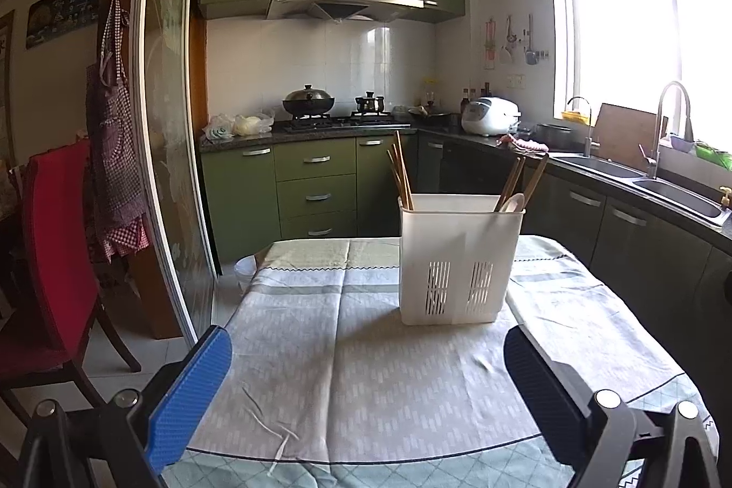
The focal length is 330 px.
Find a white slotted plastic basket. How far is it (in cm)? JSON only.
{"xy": [457, 247], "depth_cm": 36.6}
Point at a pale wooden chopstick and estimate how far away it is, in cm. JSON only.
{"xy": [538, 172], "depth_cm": 33.2}
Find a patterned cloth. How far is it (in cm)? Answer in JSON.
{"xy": [353, 437], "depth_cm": 26.7}
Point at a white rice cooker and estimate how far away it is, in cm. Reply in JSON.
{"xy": [484, 116], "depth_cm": 158.4}
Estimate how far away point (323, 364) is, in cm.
35.6
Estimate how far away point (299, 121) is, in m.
1.99
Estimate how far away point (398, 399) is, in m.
0.31
